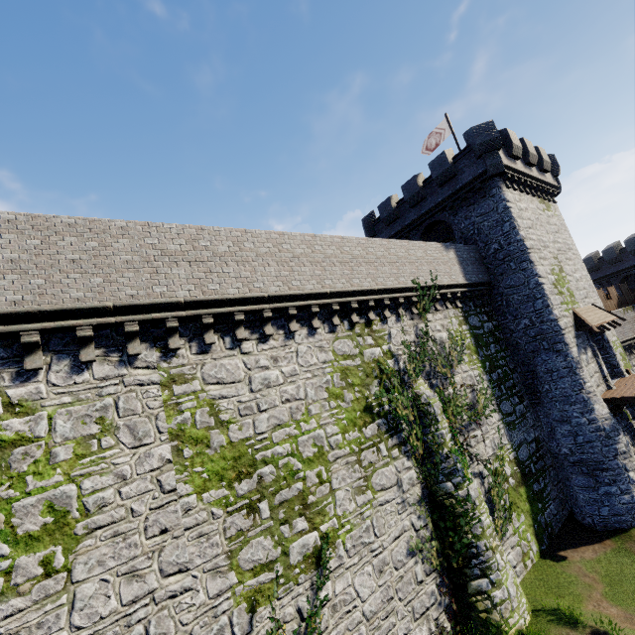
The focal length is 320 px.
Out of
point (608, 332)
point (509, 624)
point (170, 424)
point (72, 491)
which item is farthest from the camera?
point (608, 332)

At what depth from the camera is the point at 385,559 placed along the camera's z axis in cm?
1068

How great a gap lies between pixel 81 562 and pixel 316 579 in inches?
239

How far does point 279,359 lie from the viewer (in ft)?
35.5

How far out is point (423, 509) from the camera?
12.1 m

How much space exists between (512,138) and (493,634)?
24931mm

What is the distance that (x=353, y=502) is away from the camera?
1069cm

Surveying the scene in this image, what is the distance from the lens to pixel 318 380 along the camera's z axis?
11.4 metres

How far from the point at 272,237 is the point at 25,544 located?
33.1ft

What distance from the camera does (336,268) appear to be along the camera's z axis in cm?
1298

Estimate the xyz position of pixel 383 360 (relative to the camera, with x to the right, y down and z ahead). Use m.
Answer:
(2.81, 1.84, 13.50)

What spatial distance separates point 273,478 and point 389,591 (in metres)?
5.62

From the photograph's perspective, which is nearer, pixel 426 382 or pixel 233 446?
pixel 233 446

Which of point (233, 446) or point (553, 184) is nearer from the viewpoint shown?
point (233, 446)

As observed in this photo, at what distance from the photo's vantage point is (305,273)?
12.0 m

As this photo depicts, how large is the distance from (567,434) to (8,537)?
2234 centimetres

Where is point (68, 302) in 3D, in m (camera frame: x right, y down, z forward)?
(-5.99, -0.37, 7.66)

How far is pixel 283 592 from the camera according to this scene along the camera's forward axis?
28.5 ft

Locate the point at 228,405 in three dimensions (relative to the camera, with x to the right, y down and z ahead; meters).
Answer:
(-2.64, 2.61, 9.44)

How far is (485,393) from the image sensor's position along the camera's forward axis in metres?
16.2

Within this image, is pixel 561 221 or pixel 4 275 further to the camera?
pixel 561 221

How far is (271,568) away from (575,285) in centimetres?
2414

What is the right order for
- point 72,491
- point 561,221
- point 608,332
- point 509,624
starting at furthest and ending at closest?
1. point 561,221
2. point 608,332
3. point 509,624
4. point 72,491
